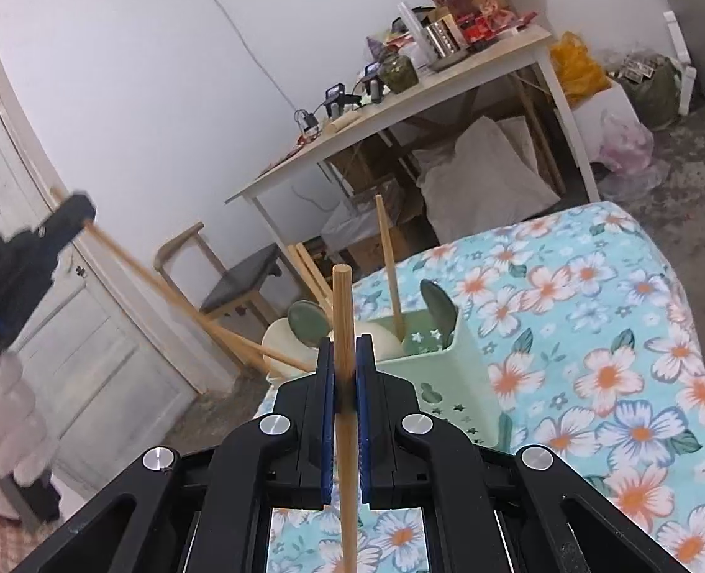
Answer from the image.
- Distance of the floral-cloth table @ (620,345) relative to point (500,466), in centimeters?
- 31.1 cm
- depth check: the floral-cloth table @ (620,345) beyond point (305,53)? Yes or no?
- no
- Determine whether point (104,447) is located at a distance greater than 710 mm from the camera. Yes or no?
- yes
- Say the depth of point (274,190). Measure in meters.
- 2.228 m
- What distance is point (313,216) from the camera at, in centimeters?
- 243.1 cm
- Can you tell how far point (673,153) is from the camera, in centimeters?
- 114.2 cm
